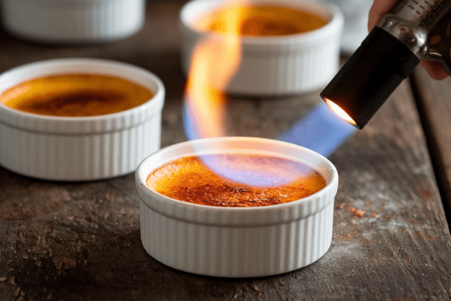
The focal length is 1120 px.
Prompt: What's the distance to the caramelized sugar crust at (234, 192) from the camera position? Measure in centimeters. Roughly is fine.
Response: 52 centimeters

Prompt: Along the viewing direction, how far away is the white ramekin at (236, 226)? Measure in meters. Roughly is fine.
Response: 0.49 meters

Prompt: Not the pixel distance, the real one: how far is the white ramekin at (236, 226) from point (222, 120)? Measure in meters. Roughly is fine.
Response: 0.20 meters

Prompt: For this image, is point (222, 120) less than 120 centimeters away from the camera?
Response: yes

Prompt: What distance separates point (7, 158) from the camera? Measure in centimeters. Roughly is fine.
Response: 59 centimeters

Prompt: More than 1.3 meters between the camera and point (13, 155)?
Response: no

